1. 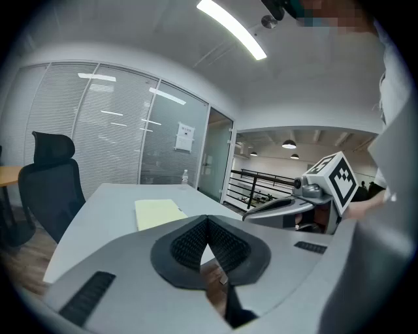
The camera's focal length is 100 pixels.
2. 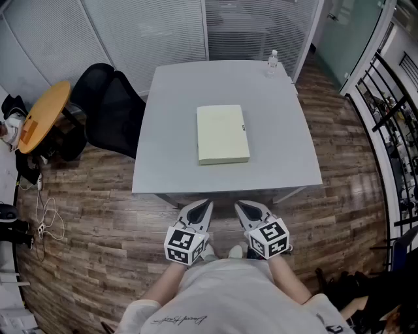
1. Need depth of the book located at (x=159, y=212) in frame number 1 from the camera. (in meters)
0.44 metres
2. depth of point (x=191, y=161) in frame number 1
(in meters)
1.87 metres
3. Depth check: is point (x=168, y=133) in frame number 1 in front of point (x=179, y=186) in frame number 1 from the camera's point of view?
no
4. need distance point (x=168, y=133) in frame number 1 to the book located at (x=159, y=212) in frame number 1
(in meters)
1.40 metres
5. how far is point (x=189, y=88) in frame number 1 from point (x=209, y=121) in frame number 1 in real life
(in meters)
0.83 metres
